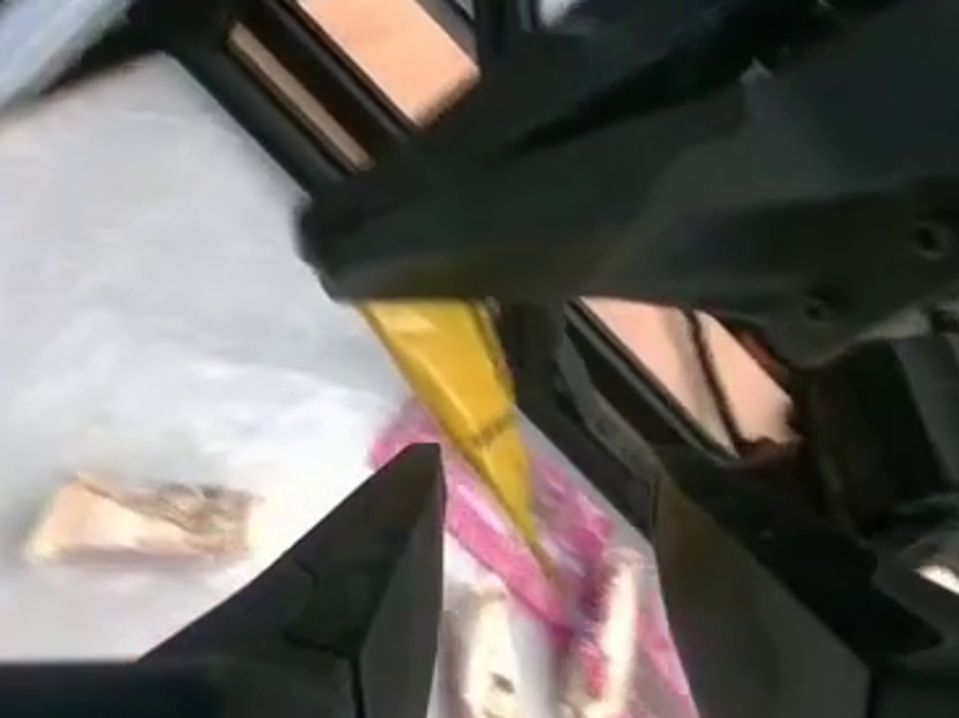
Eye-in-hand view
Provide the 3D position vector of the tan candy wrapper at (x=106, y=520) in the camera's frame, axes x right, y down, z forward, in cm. (-10.7, 5.7, 25.7)
